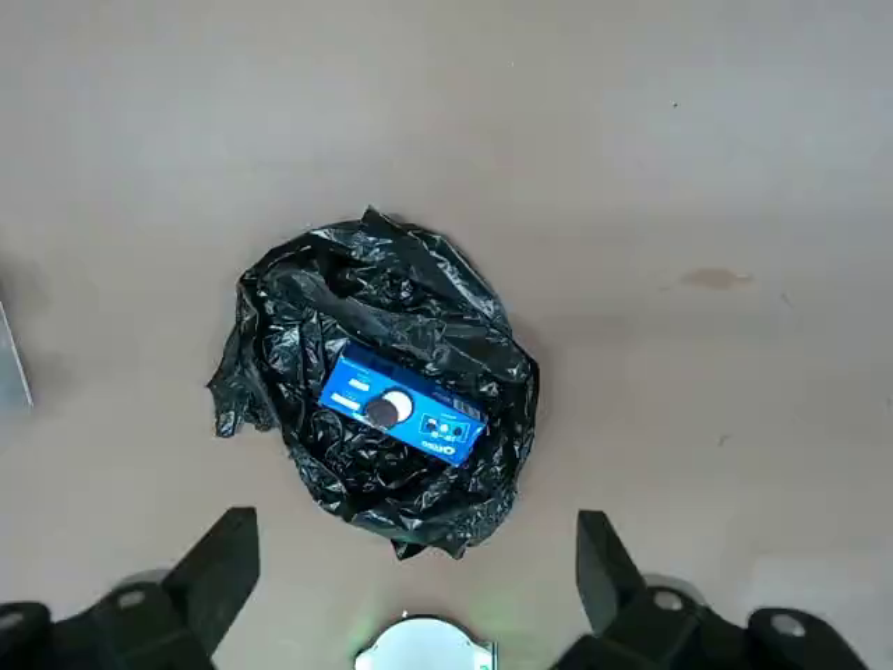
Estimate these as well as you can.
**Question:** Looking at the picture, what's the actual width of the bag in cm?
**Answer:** Approximately 37.1 centimeters

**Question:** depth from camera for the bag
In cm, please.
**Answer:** Approximately 52.0 centimeters

